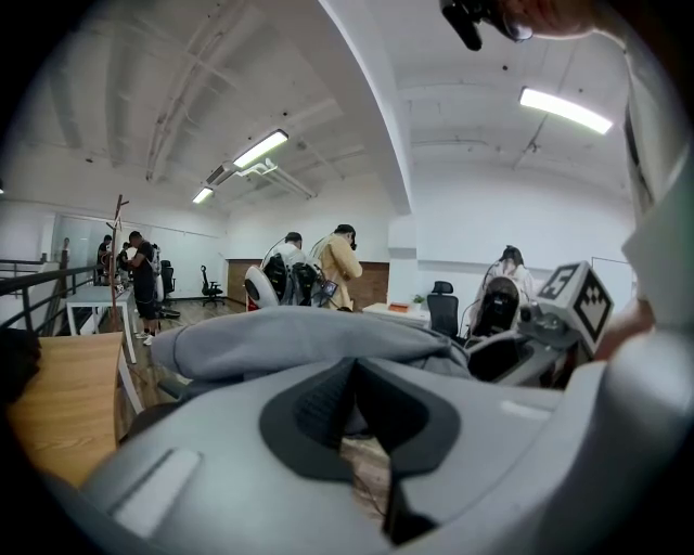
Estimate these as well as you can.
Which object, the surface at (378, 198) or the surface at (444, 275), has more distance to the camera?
surface at (378, 198)
